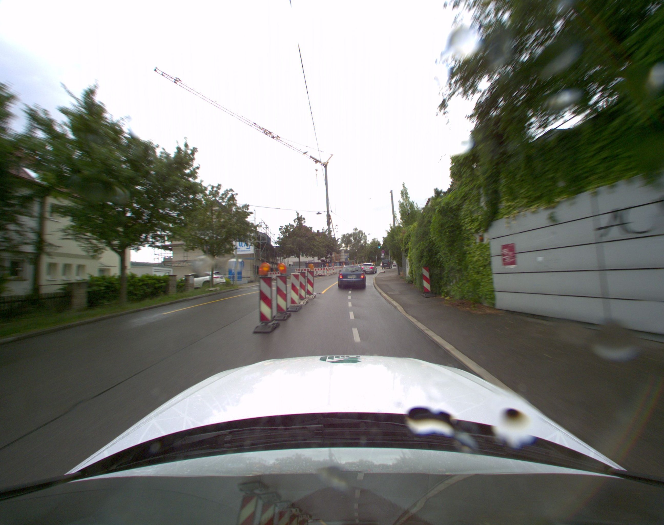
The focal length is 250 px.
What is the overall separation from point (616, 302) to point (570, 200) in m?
1.93

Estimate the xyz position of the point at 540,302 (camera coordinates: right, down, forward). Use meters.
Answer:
(4.48, 0.90, 5.46)

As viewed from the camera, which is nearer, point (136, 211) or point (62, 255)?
point (136, 211)

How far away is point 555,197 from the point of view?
5052mm

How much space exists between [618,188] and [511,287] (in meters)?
2.87

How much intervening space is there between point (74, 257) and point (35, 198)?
23.3ft

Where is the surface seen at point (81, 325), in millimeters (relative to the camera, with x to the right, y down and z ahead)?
(-7145, 1790, 6965)

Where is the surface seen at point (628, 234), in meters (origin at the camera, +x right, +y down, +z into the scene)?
(4.62, -0.41, 3.93)

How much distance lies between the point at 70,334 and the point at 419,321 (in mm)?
8690

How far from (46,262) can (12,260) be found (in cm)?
109

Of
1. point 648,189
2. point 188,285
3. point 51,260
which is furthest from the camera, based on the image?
point 188,285

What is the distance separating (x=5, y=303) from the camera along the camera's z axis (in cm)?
887

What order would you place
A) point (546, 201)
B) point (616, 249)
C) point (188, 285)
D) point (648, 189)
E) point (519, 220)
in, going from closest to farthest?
1. point (648, 189)
2. point (616, 249)
3. point (546, 201)
4. point (519, 220)
5. point (188, 285)

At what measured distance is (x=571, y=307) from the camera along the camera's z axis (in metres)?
4.82

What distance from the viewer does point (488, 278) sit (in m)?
7.01

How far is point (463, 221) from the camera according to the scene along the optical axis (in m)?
8.10

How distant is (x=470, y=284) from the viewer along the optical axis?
7.82 meters

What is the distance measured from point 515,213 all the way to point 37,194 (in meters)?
15.5

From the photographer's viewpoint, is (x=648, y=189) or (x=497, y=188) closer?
(x=648, y=189)

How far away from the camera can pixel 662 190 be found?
3.52 m

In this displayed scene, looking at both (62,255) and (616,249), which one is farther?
(62,255)

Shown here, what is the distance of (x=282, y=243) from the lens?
33442 mm

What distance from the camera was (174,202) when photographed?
9.89 metres
